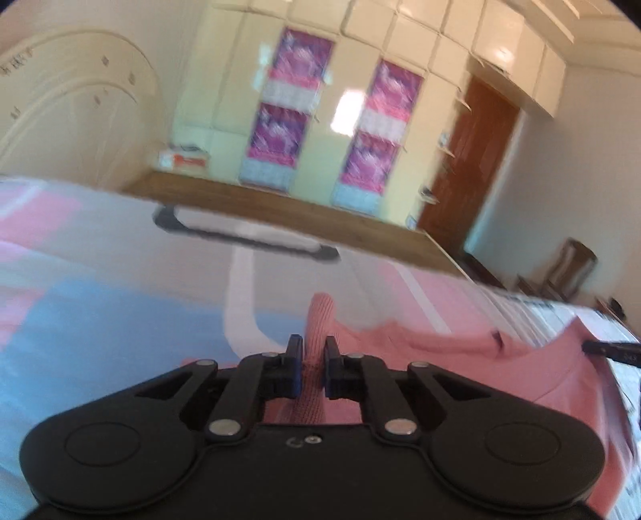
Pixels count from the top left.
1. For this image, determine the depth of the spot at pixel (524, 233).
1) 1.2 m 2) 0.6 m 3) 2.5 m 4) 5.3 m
3
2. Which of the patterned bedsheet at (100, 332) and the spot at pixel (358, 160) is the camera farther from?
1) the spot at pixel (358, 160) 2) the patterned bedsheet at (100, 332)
1
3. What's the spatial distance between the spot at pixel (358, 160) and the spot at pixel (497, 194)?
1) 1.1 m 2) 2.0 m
2
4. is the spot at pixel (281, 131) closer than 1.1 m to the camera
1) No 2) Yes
1
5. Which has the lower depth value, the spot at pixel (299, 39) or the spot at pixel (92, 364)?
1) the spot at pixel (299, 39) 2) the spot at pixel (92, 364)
2
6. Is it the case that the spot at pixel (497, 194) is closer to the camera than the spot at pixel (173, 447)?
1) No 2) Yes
1
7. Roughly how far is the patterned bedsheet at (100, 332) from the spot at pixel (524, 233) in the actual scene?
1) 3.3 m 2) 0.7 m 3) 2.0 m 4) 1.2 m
1
